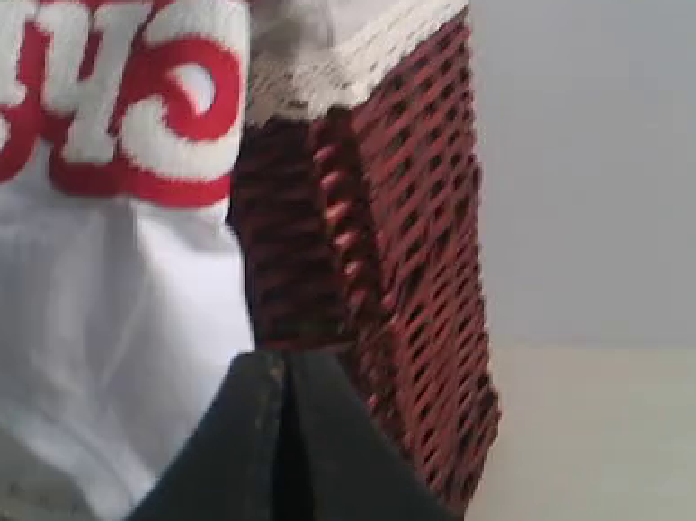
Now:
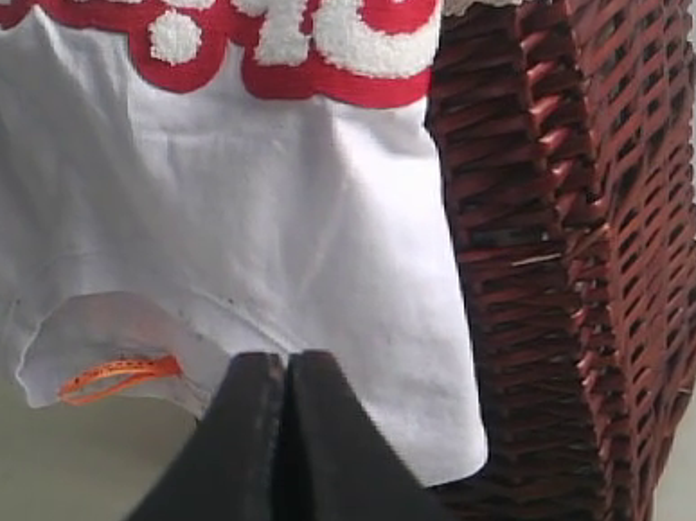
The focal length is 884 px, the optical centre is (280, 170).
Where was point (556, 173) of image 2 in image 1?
[348, 272]
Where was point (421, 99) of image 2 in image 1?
[222, 202]
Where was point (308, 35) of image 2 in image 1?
[115, 137]
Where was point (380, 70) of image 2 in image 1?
[182, 174]
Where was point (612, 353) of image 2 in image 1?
[402, 436]
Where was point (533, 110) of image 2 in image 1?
[327, 214]
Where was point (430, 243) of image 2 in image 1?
[226, 338]
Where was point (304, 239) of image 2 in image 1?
[104, 334]
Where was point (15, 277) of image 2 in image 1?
out of view
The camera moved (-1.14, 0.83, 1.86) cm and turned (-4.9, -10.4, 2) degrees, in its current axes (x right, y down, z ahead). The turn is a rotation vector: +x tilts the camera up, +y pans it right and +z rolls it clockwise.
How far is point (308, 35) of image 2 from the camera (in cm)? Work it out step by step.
Same point in image 1: (115, 137)
Lens distortion: small
With the camera's turn undone = (115, 137) rotated by (4.9, 10.4, -2) degrees = (275, 65)
Disparity in x = 275 − 308 = -33 px
Pixels from centre = 275 − 280 = -5 px
Depth = (focal length × move right − pixels from centre × move ahead) ÷ disparity = (884 × (-1.14) − (-5) × 1.86) ÷ (-33) = (-1007.76 − (-9.3)) ÷ (-33) = -998.46 ÷ (-33) = 30.3 cm
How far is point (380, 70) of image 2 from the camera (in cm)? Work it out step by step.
Same point in image 1: (182, 174)
Lens distortion: small
With the camera's turn undone = (182, 174) rotated by (4.9, 10.4, -2) degrees = (342, 99)
Disparity in x = 342 − 380 = -38 px
Pixels from centre = 342 − 280 = 62 px
Depth = (focal length × move right − pixels from centre × move ahead) ÷ disparity = (884 × (-1.14) − 62 × 1.86) ÷ (-38) = (-1007.76 − 115.32) ÷ (-38) = -1123.08 ÷ (-38) = 29.6 cm
